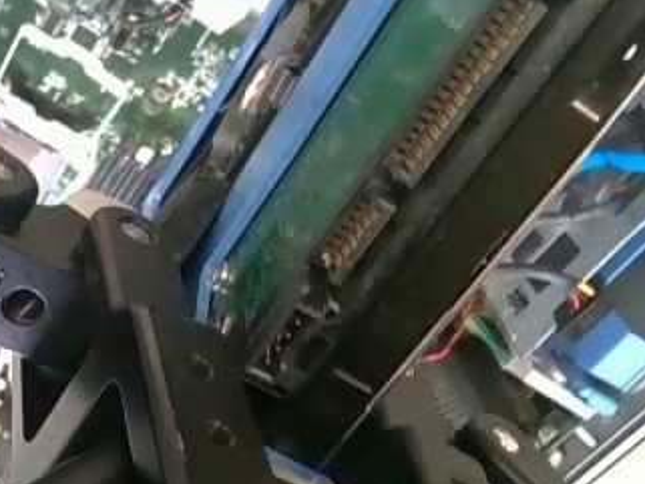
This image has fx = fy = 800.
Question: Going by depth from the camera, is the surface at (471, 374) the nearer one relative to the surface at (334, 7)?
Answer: nope

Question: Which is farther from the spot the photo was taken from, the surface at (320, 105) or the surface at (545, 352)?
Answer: the surface at (545, 352)

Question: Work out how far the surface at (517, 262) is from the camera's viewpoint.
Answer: roughly 16.8 inches

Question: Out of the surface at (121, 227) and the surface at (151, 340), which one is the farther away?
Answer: the surface at (121, 227)

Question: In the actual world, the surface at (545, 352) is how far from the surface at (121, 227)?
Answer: roughly 12.8 inches

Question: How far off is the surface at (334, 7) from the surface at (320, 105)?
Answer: roughly 1.3 inches

